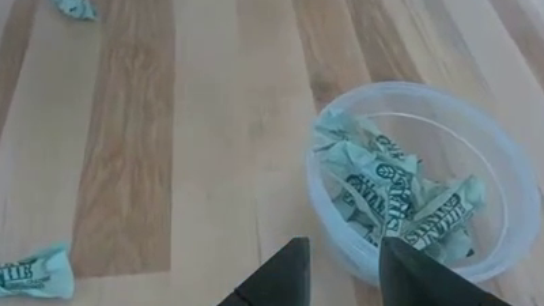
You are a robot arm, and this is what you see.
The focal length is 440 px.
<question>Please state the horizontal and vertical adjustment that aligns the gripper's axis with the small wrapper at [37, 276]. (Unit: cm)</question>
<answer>Left by 12.6cm / down by 5.1cm.</answer>
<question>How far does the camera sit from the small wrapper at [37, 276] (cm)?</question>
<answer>Roughly 19.0cm.</answer>
